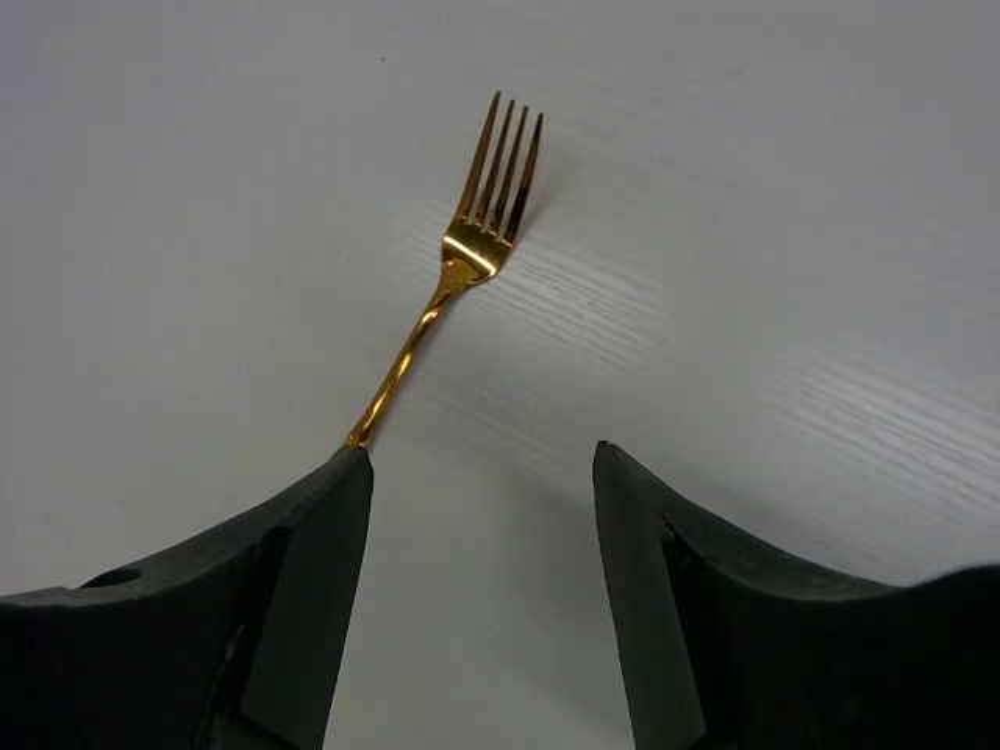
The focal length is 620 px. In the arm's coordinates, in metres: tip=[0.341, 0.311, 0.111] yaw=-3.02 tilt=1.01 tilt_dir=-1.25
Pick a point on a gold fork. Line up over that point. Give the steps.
Gold fork: pixel (480, 235)
Where the gripper would land: (553, 453)
Gap right in the image ~ -0.024 m
Gap up in the image ~ 0.082 m
Image right, in the arm's axes = (cos(yaw), sin(yaw)) = (cos(-3.02), sin(-3.02)) = (-0.993, -0.121)
Image up, in the arm's axes = (-sin(yaw), cos(yaw)) = (0.121, -0.993)
Move = gap right * image right + gap up * image up = -0.024 * (-0.993, -0.121) + 0.082 * (0.121, -0.993) = (0.034, -0.079) m
Target = tip + move = (0.341, 0.311) + (0.034, -0.079) = (0.375, 0.232) m
Distance to move = sqrt(0.034**2 + (-0.079)**2) = 0.086 m
Lined up to begin with (within 0.02 m)? 0.086 >= 0.02, so no
